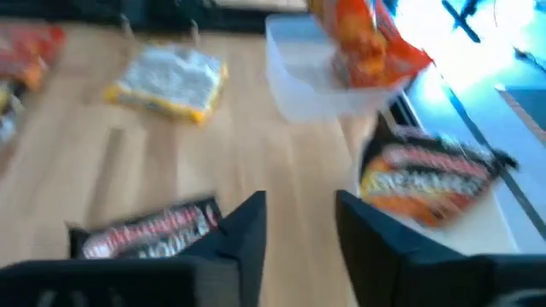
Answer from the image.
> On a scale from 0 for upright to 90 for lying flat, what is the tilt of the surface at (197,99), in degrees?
70°.
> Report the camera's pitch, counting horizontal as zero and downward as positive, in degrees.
54°.
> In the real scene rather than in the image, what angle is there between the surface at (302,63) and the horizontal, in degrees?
1°.
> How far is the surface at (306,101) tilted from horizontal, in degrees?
87°.
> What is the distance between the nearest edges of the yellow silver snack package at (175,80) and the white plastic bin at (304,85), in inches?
2.2 inches.
